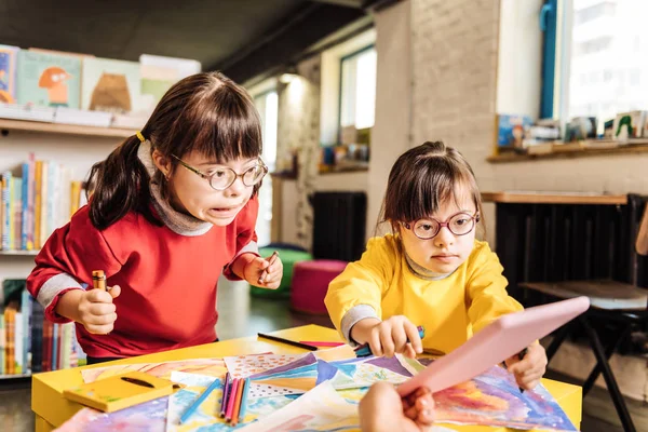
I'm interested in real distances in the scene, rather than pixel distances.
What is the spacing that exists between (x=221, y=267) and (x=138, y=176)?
0.28 metres

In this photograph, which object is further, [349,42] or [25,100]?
[349,42]

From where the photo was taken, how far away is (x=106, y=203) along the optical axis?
1.03m

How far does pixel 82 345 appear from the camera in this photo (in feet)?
3.77

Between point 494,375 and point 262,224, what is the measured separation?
798 cm

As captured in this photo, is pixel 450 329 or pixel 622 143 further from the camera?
pixel 622 143

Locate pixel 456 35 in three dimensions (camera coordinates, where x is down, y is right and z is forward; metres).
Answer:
(-1.21, 0.88, 3.73)

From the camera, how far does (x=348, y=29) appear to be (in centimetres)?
531

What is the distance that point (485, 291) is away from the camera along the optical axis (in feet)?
3.20

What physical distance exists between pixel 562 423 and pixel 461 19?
342 centimetres

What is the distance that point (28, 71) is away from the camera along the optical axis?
245 centimetres

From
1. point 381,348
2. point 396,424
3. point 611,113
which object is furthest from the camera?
point 611,113

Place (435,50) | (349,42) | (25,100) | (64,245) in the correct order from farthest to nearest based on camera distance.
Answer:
(349,42) → (435,50) → (25,100) → (64,245)

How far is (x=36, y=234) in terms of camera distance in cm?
247

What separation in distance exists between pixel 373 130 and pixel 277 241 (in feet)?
8.91

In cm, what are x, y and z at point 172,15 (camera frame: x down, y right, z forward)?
(-228, -173, 636)

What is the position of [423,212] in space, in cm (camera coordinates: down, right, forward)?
(-1, 17, 93)

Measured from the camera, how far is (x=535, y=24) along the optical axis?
3.43 metres

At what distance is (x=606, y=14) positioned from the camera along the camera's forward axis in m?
2.97

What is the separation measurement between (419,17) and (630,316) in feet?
9.82

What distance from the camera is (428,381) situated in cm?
61

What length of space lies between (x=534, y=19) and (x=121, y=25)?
524 cm

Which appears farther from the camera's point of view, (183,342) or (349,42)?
(349,42)
